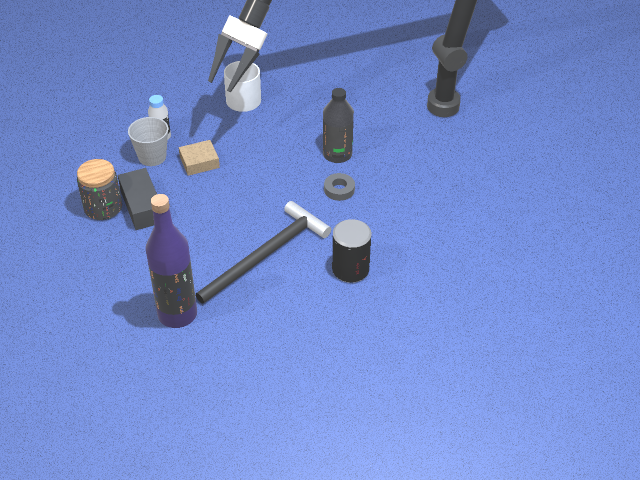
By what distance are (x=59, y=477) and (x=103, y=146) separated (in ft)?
2.745

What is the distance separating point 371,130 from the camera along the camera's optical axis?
7.496 ft

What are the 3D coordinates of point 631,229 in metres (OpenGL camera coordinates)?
(0.646, 0.022, -2.071)

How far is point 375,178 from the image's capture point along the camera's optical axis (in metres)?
2.175

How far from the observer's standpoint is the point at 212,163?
2.178m

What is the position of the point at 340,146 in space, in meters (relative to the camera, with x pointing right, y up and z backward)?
(0.045, 0.203, -2.173)

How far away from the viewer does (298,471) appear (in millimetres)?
1679

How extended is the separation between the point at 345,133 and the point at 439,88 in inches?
10.97

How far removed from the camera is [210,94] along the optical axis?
237.3 centimetres

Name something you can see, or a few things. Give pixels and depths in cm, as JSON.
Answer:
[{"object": "box", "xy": [199, 157], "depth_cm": 217.5}]

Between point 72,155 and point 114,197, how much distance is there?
0.766 ft

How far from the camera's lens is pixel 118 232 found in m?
2.060

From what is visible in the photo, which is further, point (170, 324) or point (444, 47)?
point (444, 47)

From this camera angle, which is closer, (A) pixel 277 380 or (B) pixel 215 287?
(A) pixel 277 380

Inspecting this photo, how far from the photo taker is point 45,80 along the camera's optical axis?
7.898ft

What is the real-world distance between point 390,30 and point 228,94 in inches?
19.77

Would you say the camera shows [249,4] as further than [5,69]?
No

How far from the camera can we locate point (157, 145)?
2150 mm
